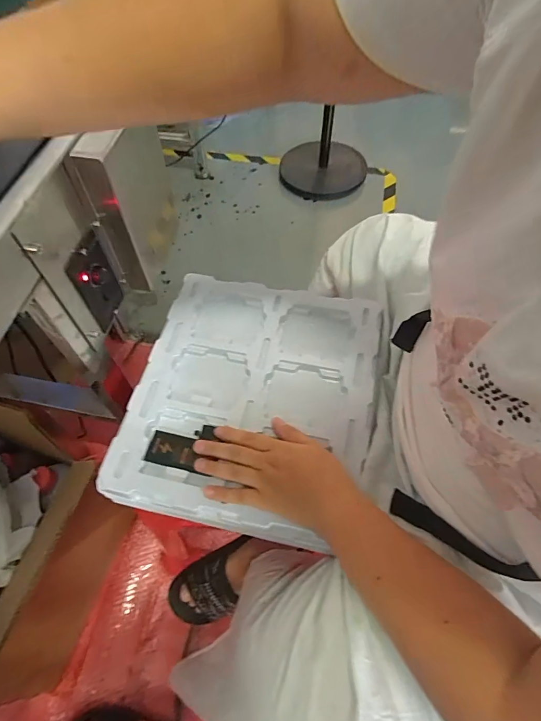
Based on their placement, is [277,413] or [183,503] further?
[277,413]

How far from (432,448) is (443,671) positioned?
6.93 inches

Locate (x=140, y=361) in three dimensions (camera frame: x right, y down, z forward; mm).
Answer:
(-370, 5, 1097)

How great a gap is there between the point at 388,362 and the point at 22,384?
0.532m

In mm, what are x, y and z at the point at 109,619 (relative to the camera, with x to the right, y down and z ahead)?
(-334, 537, 756)

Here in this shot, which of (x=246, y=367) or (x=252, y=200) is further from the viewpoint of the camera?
(x=252, y=200)

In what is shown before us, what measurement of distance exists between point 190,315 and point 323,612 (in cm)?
38.0

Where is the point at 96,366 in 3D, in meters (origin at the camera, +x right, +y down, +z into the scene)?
(-0.235, 0.009, 0.516)

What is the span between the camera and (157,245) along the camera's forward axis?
140.6 centimetres

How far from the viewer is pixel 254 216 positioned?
1503 millimetres

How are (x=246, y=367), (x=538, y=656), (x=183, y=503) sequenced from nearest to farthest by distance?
(x=538, y=656) < (x=183, y=503) < (x=246, y=367)

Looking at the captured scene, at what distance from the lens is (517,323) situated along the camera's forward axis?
20.2cm

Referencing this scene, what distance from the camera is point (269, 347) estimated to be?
504mm

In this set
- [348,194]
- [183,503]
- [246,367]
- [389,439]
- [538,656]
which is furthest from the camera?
[348,194]

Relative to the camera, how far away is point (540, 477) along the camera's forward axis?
7.69 inches

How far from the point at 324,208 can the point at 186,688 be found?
4.876 feet

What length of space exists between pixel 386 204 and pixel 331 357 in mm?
1251

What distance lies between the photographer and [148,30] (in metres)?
0.230

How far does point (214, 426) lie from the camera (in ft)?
1.470

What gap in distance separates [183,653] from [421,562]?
684mm

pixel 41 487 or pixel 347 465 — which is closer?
pixel 347 465

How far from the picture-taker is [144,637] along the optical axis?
0.751 m

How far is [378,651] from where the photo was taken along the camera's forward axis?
0.967 ft
